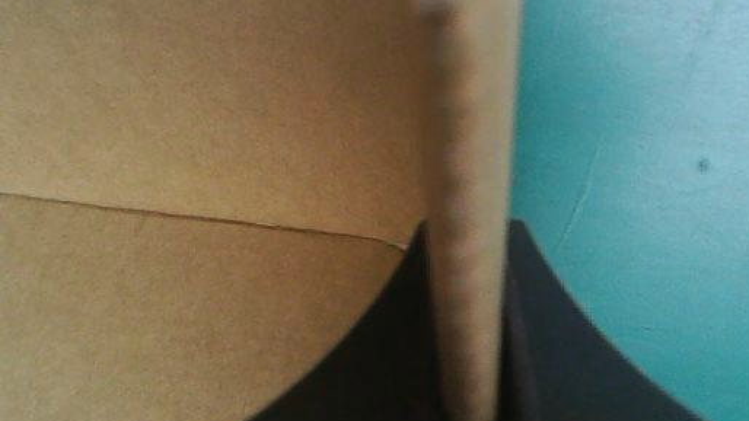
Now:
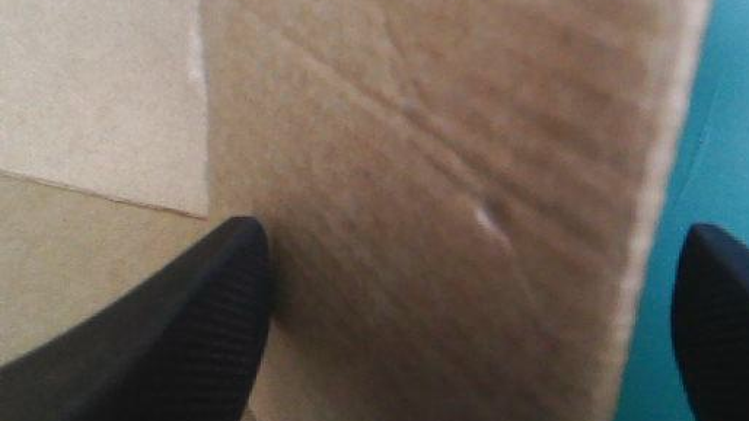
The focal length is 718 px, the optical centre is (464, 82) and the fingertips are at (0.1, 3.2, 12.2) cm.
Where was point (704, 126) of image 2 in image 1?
[586, 180]
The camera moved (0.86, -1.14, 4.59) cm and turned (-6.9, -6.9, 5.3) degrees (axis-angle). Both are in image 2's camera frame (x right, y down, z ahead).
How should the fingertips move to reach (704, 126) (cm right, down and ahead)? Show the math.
Match in image 1: (586, 180)
Lens distortion: small
Corrected for the turn = (586, 180) rotated by (6.9, 6.9, -5.3) degrees = (681, 79)
Disparity in y = 79 - 126 = -47 px
Pixels from centre = 79 - 82 = -3 px
Depth = (focal length * move down - pixels from centre * move ahead) / disparity = (718 * (-1.14) - (-3) * 4.59) / (-47) = (-818.52 - (-13.77)) / (-47) = -804.75 / (-47) = 17.1 cm
Right of the camera = (x - centre x) * depth / focal length = (704 - 464) * 17.1 / 718 = 5.7 cm
Down from the camera = (y - centre y) * depth / focal length = (126 - 82) * 17.1 / 718 = 1.0 cm
From the fingertips = (right, down, depth) - fingertips = (5.7, 1.0, 17.1) - (0.1, 3.2, 12.2) = (5.6, -2.2, 4.9) cm
Between the fingers? no
